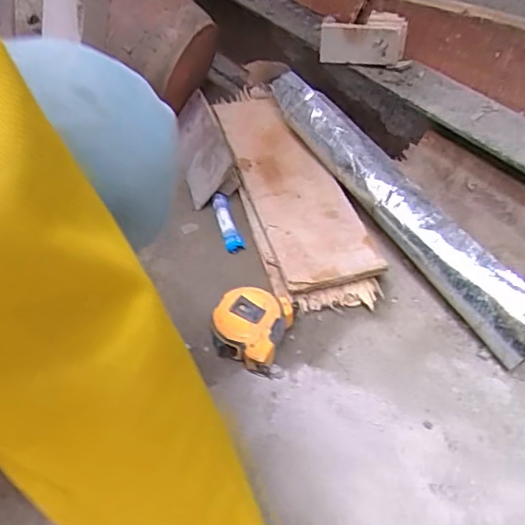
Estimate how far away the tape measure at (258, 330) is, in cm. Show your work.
Opposite edges: (265, 290), (233, 359)
True span ~ 8.1 cm
Apparent span = sqrt((265 - 233)**2 + (359 - 290)**2) = 76 px
Focal length ~ 510 px
Distance = focal length * true span / apparent span = 510 * 8.1 / 76 = 54.4 cm
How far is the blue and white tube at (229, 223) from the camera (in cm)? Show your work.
Opposite edges: (215, 193), (238, 251)
True span ~ 8.1 cm
Apparent span = sqrt((238 - 215)**2 + (251 - 193)**2) = 62 px
Distance = focal length * true span / apparent span = 510 * 8.1 / 62 = 66.6 cm
